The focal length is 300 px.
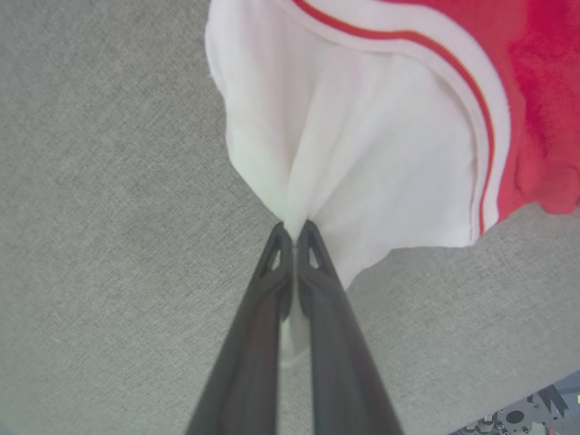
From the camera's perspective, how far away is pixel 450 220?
12.1 centimetres

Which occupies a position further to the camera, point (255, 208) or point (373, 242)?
point (255, 208)

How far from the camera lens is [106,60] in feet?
0.456

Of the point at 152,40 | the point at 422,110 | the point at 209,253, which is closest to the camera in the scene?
the point at 422,110

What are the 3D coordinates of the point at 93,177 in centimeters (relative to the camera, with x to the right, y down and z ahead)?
(-10.3, -2.1, 15.9)

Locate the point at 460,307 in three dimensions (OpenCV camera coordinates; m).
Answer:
(0.089, 0.047, 0.149)

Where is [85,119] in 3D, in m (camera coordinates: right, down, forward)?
(-0.102, -0.049, 0.150)

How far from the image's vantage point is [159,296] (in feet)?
0.575

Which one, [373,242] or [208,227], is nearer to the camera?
[373,242]

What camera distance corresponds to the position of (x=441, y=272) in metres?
0.142

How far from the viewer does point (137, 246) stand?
0.167 m

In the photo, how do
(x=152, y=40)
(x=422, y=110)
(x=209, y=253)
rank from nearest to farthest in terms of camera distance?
1. (x=422, y=110)
2. (x=152, y=40)
3. (x=209, y=253)

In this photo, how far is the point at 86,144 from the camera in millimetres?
154

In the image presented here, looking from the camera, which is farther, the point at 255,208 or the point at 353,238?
the point at 255,208

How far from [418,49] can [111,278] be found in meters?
0.194

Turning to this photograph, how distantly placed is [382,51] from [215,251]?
0.394ft

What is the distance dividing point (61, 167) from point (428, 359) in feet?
0.751

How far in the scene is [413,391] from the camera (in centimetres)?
17.6

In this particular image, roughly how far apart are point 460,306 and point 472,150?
0.277 ft

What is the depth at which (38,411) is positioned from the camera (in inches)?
9.75

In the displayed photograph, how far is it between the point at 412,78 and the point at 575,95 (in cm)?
6.9

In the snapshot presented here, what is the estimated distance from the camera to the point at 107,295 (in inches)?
7.22

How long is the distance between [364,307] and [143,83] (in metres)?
0.155
